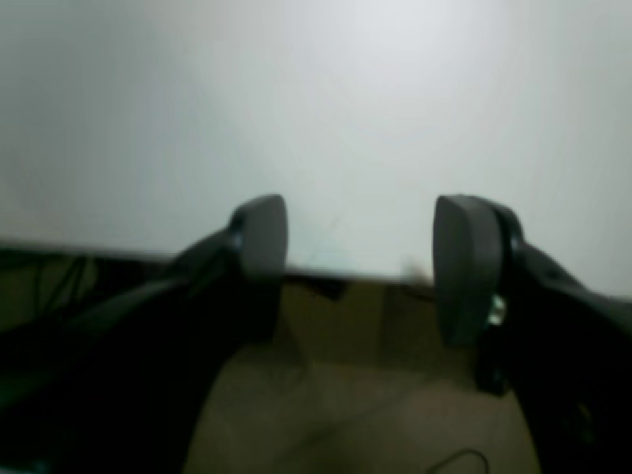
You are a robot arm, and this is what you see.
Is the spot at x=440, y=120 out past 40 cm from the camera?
no
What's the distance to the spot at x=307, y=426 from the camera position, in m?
I'd say 0.714 m.
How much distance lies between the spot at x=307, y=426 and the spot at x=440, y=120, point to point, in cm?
Approximately 70.6 cm.
